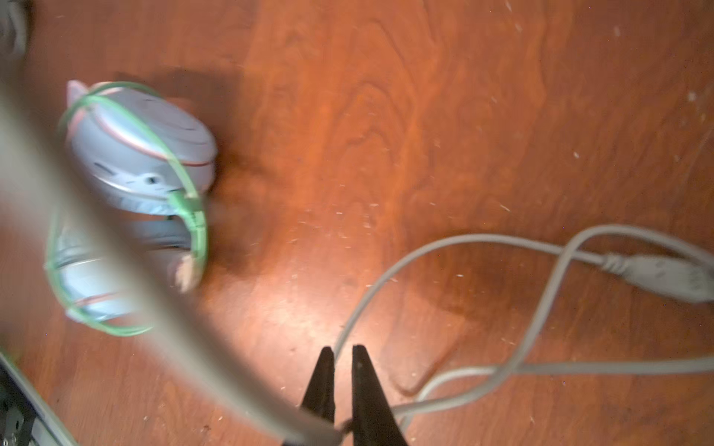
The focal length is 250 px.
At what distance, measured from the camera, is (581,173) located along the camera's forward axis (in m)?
0.13

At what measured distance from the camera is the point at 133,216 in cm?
16.4

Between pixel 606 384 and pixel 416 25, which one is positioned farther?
pixel 416 25

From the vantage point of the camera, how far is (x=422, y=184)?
0.15 m

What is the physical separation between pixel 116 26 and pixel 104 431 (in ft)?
1.33

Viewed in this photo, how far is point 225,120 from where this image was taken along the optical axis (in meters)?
0.21

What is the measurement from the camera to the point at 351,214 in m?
0.17

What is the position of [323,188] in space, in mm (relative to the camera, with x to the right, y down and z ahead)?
(-13, -19, 178)

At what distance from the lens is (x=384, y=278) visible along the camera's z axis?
16.0 cm

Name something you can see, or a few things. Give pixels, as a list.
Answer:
- white plug (665, 277)

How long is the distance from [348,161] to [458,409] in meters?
0.15

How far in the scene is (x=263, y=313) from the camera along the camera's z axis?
194 millimetres

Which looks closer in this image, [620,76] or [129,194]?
[620,76]

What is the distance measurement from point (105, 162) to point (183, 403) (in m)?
0.20

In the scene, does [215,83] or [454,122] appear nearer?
[454,122]

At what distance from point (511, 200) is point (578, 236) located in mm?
34

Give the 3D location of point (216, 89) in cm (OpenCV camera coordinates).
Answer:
(-10.8, -10.4, 21.7)

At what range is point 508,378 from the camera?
13.6cm
